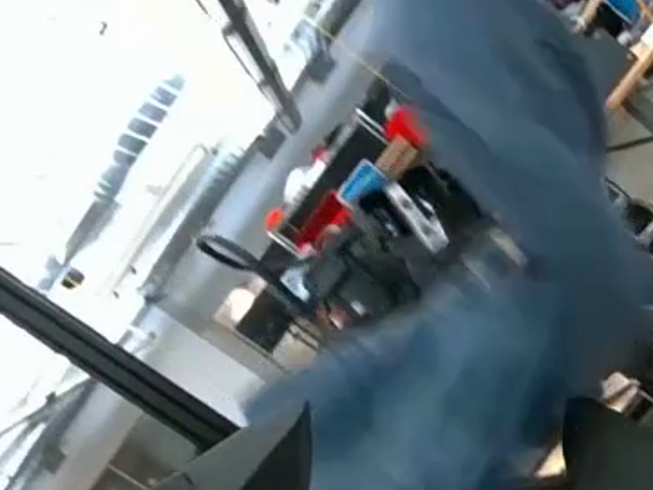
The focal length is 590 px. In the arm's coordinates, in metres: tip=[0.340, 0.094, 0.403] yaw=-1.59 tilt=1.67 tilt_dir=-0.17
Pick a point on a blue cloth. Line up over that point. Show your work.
Blue cloth: pixel (501, 337)
Spot straight below the gripper: (461, 440)
Offset right in the image ≈ 0.020 m
Offset up in the image ≈ 0.002 m
Image right, in the arm's axes = (cos(yaw), sin(yaw)) = (cos(-1.59), sin(-1.59)) = (-0.019, -1.000)
Image up, in the arm's axes = (-sin(yaw), cos(yaw)) = (1.000, -0.019)
Move = offset right * image right + offset up * image up = 0.020 * (-0.019, -1.000) + 0.002 * (1.000, -0.019) = (0.002, -0.020) m
New position = tip + move = (0.340, 0.094) + (0.002, -0.020) = (0.342, 0.074) m
Length of the move = sqrt(0.002^2 + (-0.020)^2) = 0.02010 m
Already lined up (within 0.02 m)? 0.02010 >= 0.02, so no
